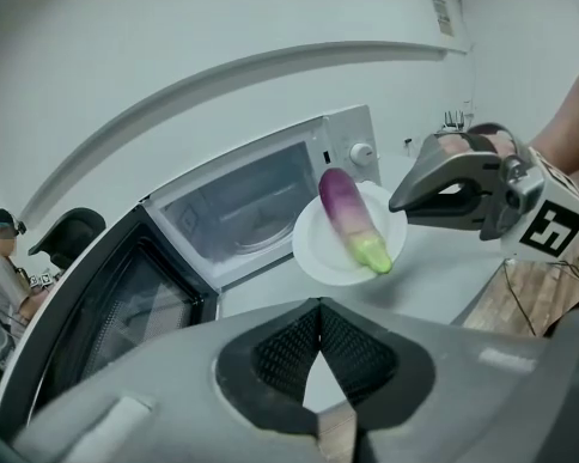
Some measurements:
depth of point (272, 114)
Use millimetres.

1186

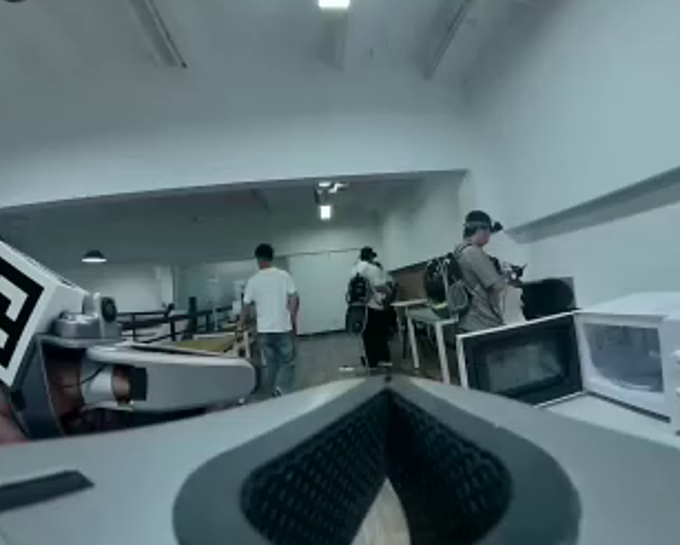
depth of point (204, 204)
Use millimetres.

5190

